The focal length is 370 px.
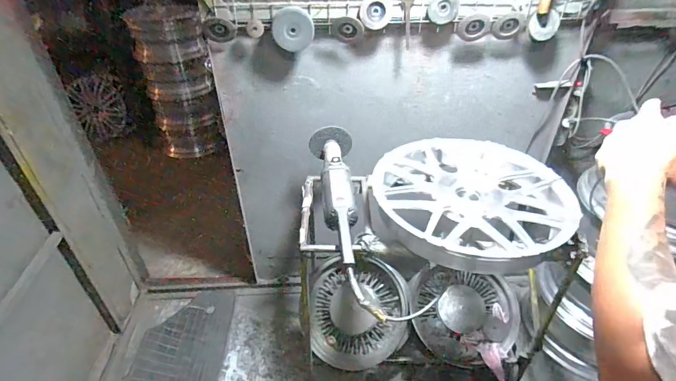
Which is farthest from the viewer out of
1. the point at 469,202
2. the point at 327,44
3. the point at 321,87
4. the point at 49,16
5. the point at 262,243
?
the point at 49,16

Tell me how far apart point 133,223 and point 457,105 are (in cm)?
131.7

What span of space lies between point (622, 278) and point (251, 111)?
107.5 cm

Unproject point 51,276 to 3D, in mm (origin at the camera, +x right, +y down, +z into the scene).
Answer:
(-834, 251, 1092)

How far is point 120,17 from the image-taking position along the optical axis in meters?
2.054

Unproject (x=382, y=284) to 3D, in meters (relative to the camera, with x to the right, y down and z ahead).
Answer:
(0.146, 0.307, 1.220)

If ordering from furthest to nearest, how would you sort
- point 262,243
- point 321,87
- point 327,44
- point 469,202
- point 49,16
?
point 49,16, point 262,243, point 321,87, point 327,44, point 469,202

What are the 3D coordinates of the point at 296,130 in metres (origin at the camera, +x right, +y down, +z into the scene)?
(-0.147, -0.209, 1.315)

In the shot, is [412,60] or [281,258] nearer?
[412,60]

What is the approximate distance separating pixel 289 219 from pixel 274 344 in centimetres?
47.1

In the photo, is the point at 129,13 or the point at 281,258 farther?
the point at 129,13

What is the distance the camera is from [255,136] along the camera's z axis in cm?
127.7

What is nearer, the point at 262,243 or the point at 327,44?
the point at 327,44

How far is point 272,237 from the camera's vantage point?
58.94 inches

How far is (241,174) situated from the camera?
1.321 meters

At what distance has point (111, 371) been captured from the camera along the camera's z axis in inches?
51.59

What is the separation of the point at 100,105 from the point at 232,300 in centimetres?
158.9

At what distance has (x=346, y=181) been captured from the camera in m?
1.007

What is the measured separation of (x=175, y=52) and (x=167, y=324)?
1511 mm

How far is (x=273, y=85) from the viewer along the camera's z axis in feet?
3.846

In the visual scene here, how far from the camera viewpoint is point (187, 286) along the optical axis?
5.220 ft

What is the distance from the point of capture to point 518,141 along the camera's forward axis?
1281 mm

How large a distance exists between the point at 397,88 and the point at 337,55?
0.742 feet
